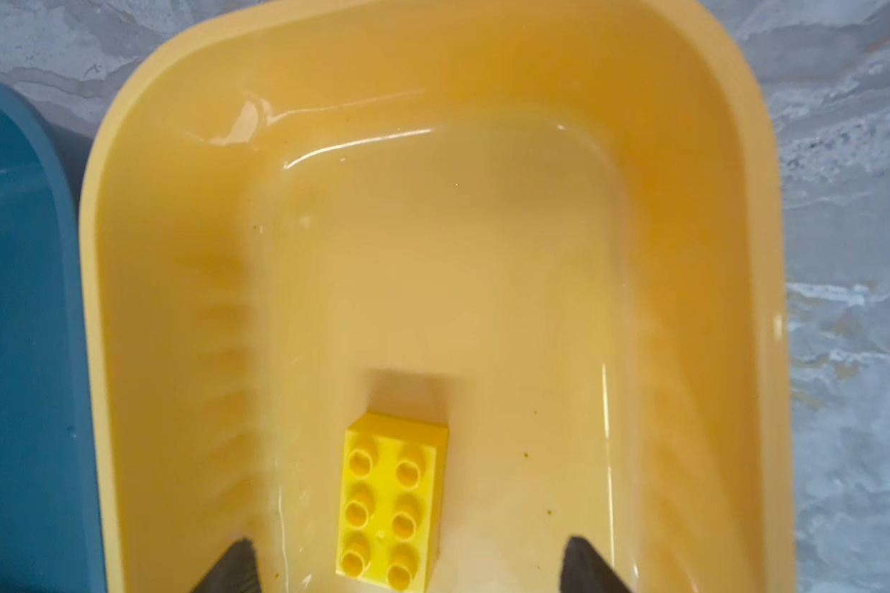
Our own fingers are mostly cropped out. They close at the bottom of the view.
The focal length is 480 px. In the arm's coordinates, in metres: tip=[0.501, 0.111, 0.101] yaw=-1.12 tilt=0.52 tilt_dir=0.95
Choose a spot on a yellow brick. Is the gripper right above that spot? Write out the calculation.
Yellow brick: pixel (395, 450)
Where the gripper would land: (460, 441)
Offset right in the image ≈ -0.018 m
Offset up in the image ≈ 0.001 m
Image right, in the arm's axes = (cos(yaw), sin(yaw)) = (cos(-1.12), sin(-1.12)) = (0.436, -0.900)
Image up, in the arm's axes = (-sin(yaw), cos(yaw)) = (0.900, 0.436)
Move = offset right * image right + offset up * image up = -0.018 * (0.436, -0.900) + 0.001 * (0.900, 0.436) = (-0.007, 0.017) m
Target = tip + move = (0.501, 0.111) + (-0.007, 0.017) = (0.494, 0.128) m
Length of the move = sqrt((-0.007)^2 + 0.017^2) = 0.018 m
Lined up (within 0.02 m)? 0.018 < 0.02, so yes
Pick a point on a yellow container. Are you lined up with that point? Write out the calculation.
Yellow container: pixel (432, 185)
Where the gripper would land: (460, 441)
Offset right in the image ≈ -0.009 m
Offset up in the image ≈ 0.084 m
Image right, in the arm's axes = (cos(yaw), sin(yaw)) = (cos(-1.12), sin(-1.12)) = (0.436, -0.900)
Image up, in the arm's axes = (-sin(yaw), cos(yaw)) = (0.900, 0.436)
Move = offset right * image right + offset up * image up = -0.009 * (0.436, -0.900) + 0.084 * (0.900, 0.436) = (0.072, 0.045) m
Target = tip + move = (0.501, 0.111) + (0.072, 0.045) = (0.573, 0.156) m
Length of the move = sqrt(0.072^2 + 0.045^2) = 0.085 m
Lined up (within 0.02 m)? 0.085 >= 0.02, so no
